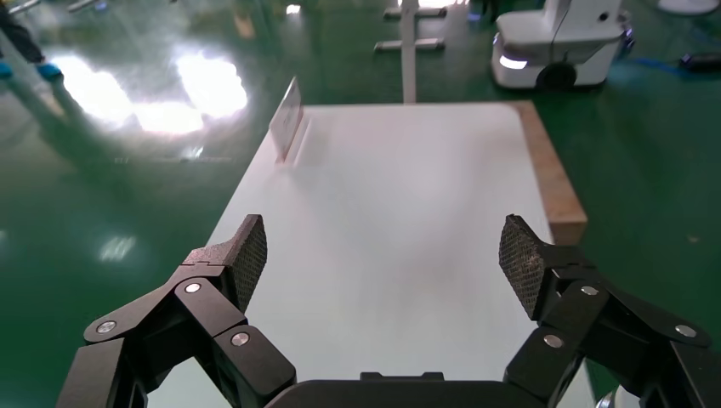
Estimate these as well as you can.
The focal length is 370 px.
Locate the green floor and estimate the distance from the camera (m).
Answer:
[664, 154], 1.45 m
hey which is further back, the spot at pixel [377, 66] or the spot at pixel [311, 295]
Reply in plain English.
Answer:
Of the spot at pixel [377, 66] and the spot at pixel [311, 295], the one farther from the camera is the spot at pixel [377, 66].
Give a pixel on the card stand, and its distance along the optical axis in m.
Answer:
[288, 119], 0.76 m
